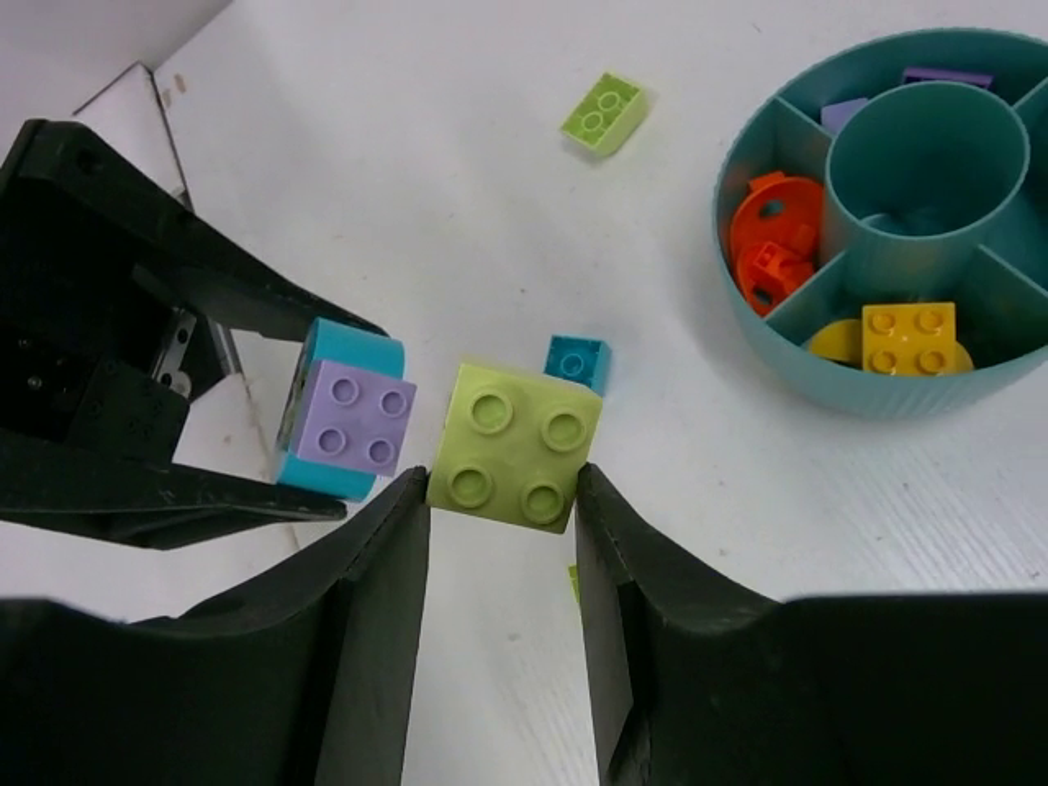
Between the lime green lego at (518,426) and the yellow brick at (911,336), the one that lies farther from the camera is the yellow brick.
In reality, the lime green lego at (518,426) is 0.03 metres wide.
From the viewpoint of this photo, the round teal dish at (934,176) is 0.26 metres away.
